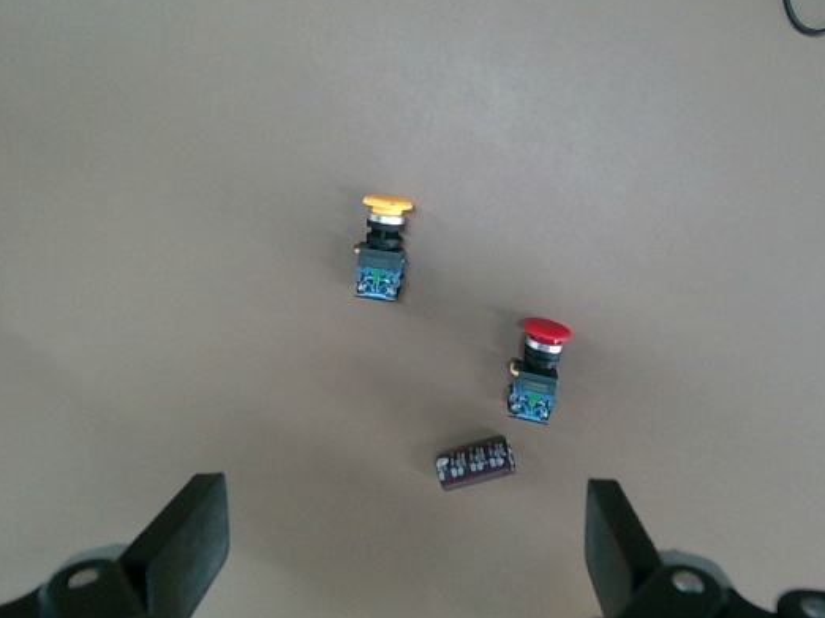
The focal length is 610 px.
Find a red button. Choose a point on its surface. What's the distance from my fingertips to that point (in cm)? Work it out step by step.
Where the fingertips would meet: pixel (412, 493), depth ≈ 16.4 cm
Red button: pixel (549, 332), depth ≈ 47.6 cm
Forward = object depth - fingertip depth = 47.6 - 16.4 = 31.2 cm
Right of the fingertips ≈ 8.6 cm
Down from the fingertips ≈ -1.2 cm
Straight-line distance = √(forward² + right² + down²) = √(31.2² + 8.6² + (-1.2)²) = 32.4 cm
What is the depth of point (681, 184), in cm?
47.9
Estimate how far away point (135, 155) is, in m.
0.505
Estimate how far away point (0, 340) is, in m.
0.535
